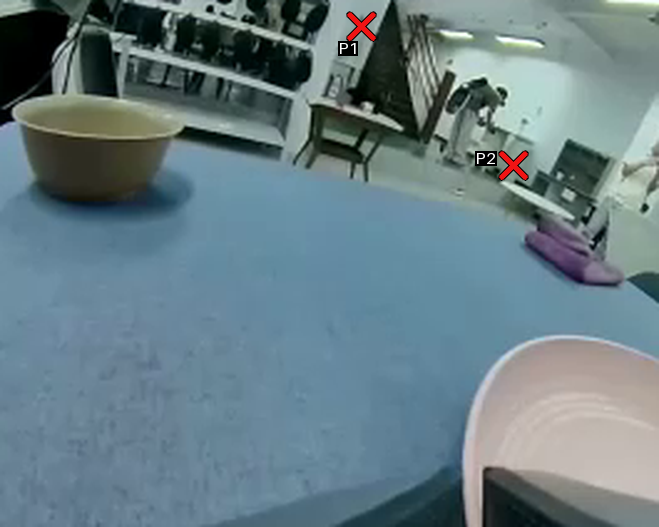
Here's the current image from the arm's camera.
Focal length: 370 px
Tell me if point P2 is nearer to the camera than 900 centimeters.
yes
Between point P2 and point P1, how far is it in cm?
267 centimeters
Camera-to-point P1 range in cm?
446 centimeters
